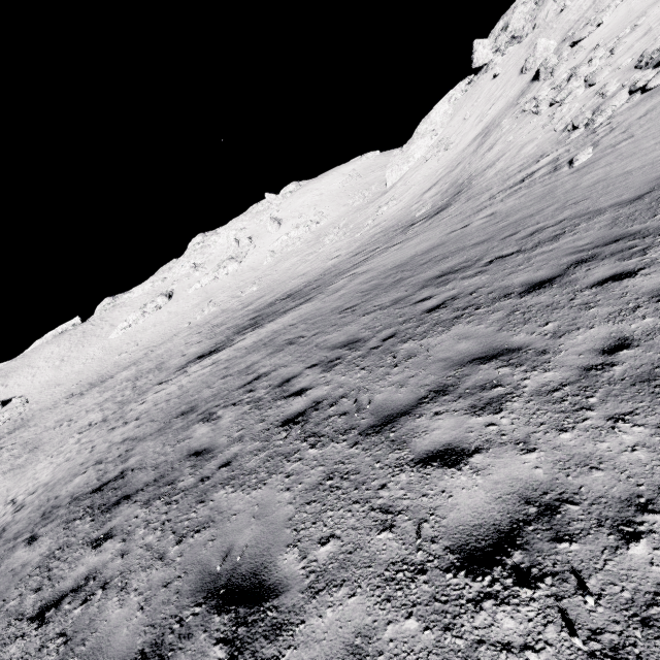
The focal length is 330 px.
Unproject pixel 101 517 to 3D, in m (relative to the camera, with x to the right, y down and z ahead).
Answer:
(-4.41, 3.61, 6.37)

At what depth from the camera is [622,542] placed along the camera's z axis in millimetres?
2104

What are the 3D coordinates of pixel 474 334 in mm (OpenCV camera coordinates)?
(2435, 78, 5547)

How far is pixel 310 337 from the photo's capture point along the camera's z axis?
10914 millimetres

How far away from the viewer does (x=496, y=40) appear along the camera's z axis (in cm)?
4081

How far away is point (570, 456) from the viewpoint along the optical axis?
9.16 feet

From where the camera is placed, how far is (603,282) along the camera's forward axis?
5.10 metres

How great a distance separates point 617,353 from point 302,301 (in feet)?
62.2

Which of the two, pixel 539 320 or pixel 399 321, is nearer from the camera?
pixel 539 320

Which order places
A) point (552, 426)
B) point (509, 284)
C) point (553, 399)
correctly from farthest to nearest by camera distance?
1. point (509, 284)
2. point (553, 399)
3. point (552, 426)

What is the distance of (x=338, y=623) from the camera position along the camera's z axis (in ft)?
8.07

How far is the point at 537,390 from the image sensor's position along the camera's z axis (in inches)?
144

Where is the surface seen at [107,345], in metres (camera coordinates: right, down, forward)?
(-38.62, 2.78, 57.34)

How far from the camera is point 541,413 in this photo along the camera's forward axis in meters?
3.35

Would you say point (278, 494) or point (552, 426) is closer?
point (552, 426)

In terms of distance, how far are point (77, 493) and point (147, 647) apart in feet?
26.1

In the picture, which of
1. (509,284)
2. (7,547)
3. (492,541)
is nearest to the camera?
(492,541)

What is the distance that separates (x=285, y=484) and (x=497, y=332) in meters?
3.92

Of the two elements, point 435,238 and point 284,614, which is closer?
point 284,614

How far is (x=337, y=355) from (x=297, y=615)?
562 cm

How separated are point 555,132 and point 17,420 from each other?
221 ft

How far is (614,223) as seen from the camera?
710cm

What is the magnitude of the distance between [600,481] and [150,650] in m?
4.14
